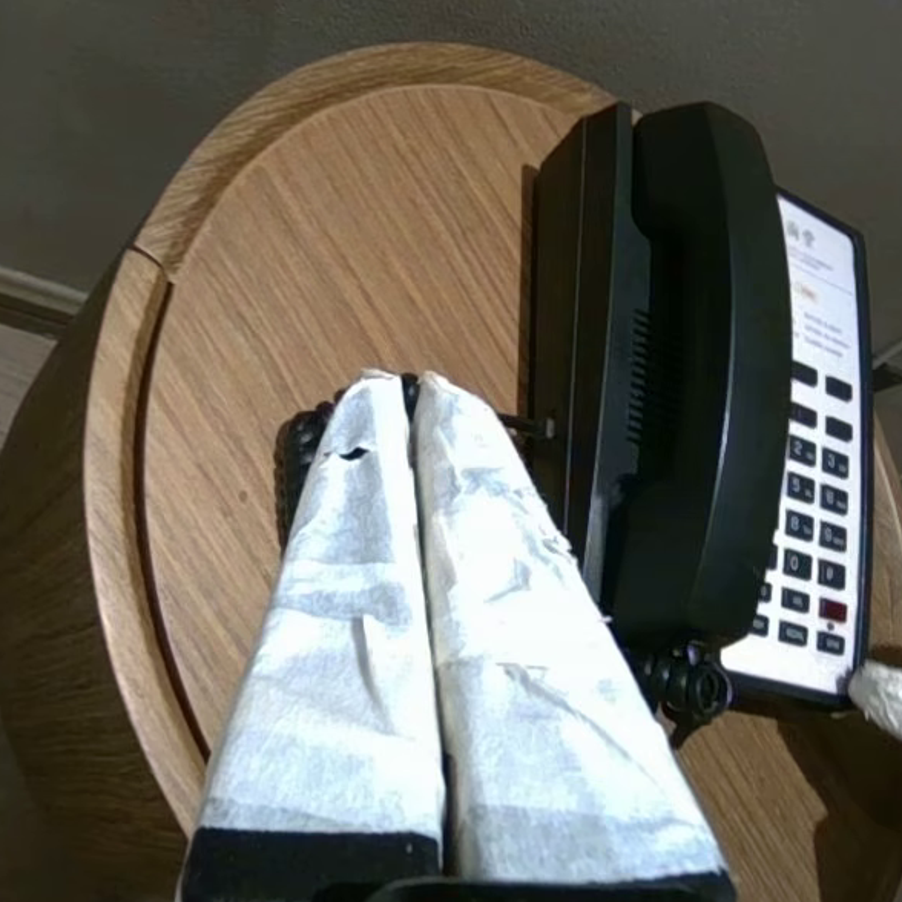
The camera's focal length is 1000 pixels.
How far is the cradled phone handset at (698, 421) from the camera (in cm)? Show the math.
Actual size: about 22.3 cm
Edges: (698, 105), (698, 723)
Apparent size = 723 - 105 = 618 px
Depth = focal length * actual size / apparent size = 1000 * 22.3 / 618 = 36.1 cm
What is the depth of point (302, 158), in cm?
37.5
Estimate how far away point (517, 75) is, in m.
0.443
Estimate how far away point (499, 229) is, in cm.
41.6
